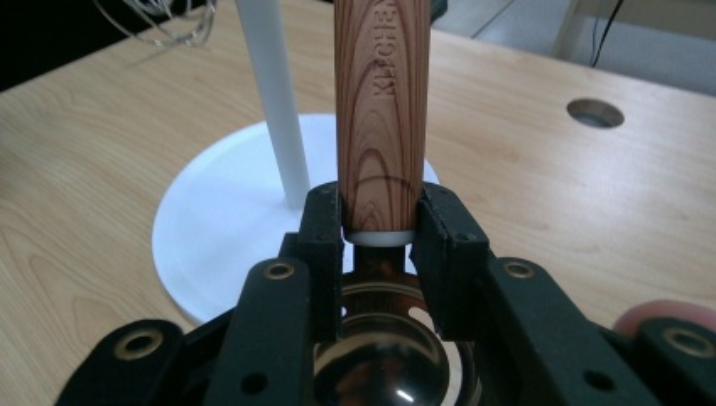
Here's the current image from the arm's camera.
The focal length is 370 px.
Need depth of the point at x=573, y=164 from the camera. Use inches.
11.8 inches.
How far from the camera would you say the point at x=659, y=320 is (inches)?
Close to 2.4 inches.
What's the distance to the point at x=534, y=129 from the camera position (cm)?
33.2 centimetres, roughly.
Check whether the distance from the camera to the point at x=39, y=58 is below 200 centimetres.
yes
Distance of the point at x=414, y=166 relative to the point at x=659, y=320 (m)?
Around 0.058 metres.
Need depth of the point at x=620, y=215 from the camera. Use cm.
That's 26.3 centimetres.
